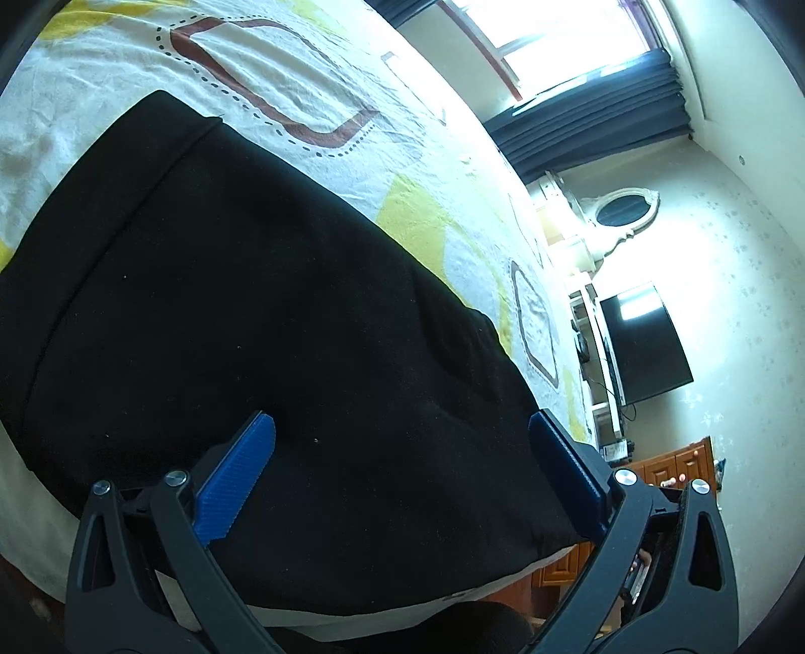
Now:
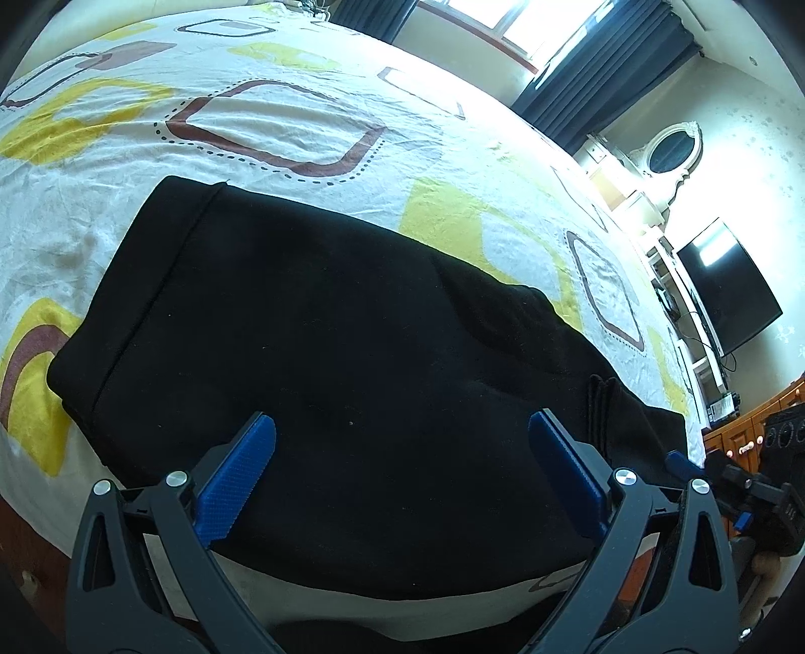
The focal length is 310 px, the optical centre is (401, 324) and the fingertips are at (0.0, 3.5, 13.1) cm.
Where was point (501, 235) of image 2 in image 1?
[459, 253]
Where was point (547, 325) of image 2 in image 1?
[493, 353]
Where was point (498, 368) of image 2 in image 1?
[449, 389]
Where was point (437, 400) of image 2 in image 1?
[401, 417]
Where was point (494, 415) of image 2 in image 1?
[446, 438]
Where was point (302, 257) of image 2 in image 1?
[289, 231]
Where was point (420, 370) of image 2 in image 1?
[389, 384]
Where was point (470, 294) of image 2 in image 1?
[436, 312]
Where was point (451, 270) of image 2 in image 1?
[424, 283]
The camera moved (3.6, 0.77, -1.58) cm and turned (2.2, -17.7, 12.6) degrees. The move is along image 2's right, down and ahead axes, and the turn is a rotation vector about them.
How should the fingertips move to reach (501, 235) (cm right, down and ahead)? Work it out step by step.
Match in image 1: (459, 253)
Lens distortion: too large to triangulate
Depth by eye ≈ 32.4 cm
Right of the camera ≈ 11.1 cm
Down from the camera ≈ -9.9 cm
Offset = (right, down, depth) - fingertips = (11.1, -9.9, 32.4) - (0.0, 3.5, 13.1) = (11.1, -13.4, 19.3) cm
Between the fingers? no
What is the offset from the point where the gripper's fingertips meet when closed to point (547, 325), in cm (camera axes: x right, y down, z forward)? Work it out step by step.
Match in image 1: (493, 353)
Lens distortion: too large to triangulate
Depth by eye ≈ 24.0 cm
Right of the camera ≈ 12.2 cm
Down from the camera ≈ 0.1 cm
Offset = (right, down, depth) - fingertips = (12.2, 0.1, 24.0) - (0.0, 3.5, 13.1) = (12.2, -3.4, 10.9) cm
Between the fingers? no
